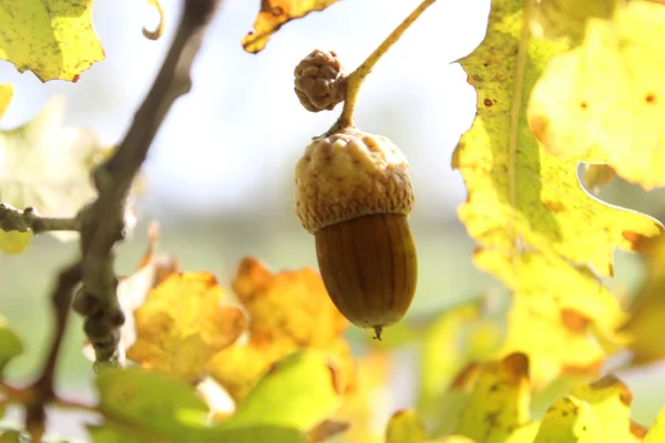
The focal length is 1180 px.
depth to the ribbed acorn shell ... 17.9 centimeters
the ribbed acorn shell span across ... 1.5 centimeters
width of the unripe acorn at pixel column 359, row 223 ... 1.6 centimeters
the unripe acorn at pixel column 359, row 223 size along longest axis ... 3.4 centimeters
